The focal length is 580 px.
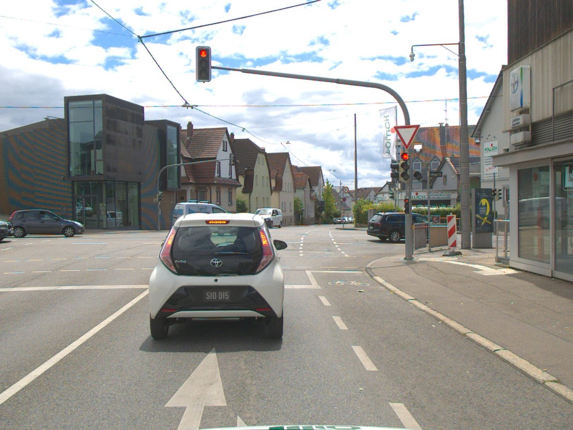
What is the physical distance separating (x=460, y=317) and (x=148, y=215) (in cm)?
4463

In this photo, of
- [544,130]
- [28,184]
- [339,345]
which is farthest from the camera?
[28,184]

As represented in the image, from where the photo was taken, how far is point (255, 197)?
78125 millimetres

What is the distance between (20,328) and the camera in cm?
780

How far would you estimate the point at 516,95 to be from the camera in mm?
12536

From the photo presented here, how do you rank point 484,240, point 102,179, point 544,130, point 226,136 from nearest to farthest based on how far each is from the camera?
1. point 544,130
2. point 484,240
3. point 102,179
4. point 226,136

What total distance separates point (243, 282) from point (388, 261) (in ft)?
38.2

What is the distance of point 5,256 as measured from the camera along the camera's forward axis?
2116 centimetres

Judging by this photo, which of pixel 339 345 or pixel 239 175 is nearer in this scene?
pixel 339 345

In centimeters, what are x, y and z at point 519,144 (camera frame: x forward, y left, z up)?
(1284, -517, 148)

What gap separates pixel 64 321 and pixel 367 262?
11342mm

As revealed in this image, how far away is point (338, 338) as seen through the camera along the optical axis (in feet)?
23.2

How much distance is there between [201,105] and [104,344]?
27132 millimetres

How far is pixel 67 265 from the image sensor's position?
16930mm

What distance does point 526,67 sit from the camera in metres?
12.2

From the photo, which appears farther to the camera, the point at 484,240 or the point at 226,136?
the point at 226,136

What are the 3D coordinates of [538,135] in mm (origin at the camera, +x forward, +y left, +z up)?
(12296, -5360, 1609)

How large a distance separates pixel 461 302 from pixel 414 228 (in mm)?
11344

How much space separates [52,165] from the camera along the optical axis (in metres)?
45.5

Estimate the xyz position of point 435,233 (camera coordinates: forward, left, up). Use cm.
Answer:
(2371, -610, -71)

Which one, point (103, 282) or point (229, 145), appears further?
point (229, 145)

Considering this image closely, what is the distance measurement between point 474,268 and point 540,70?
4.67 m

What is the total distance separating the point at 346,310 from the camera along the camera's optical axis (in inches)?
361
